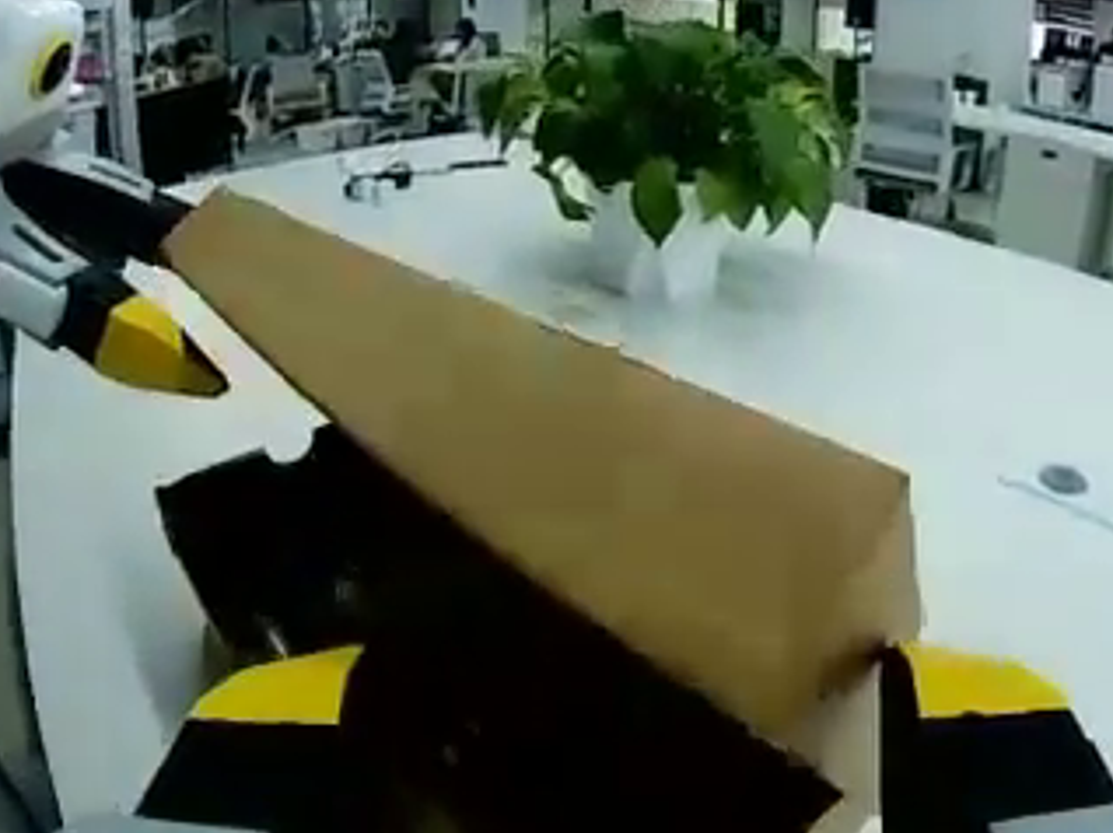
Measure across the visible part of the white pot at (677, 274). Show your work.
Physical size ≈ 13.8 cm
Opposite edges: (594, 234), (723, 250)
Apparent size = √((723 - 594)² + (250 - 234)²) = 130 px
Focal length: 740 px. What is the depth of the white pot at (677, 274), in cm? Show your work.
Distance = focal length · physical size / apparent size = 740 · 13.8 / 130 = 78.6 cm
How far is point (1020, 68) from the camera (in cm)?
488.2
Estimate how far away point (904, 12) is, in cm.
510.0
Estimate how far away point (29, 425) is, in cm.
48.4
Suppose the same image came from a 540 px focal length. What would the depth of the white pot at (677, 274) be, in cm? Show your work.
Distance = focal length · physical size / apparent size = 540 · 13.8 / 130 = 57.3 cm
